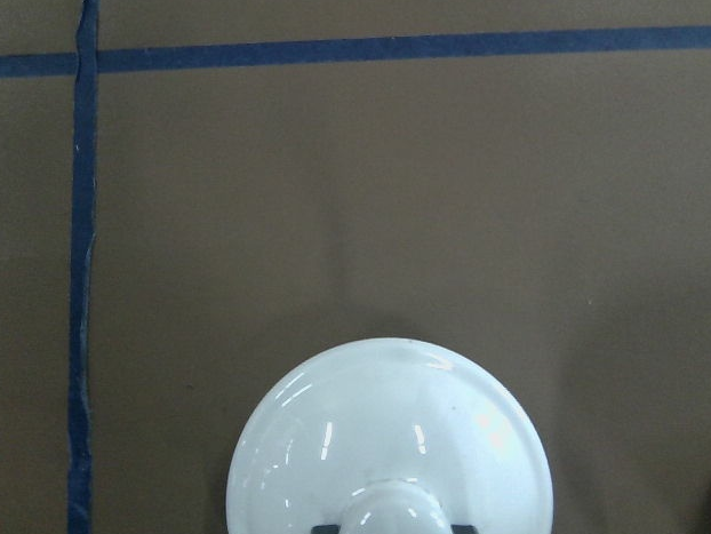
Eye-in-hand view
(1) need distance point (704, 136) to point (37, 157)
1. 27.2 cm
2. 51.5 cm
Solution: 1
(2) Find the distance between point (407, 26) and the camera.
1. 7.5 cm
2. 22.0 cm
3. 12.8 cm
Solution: 2
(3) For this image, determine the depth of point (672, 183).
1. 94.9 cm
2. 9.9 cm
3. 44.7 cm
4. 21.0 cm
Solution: 4
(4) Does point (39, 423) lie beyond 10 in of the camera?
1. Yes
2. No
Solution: 2
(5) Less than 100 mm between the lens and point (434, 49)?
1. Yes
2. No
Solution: 2
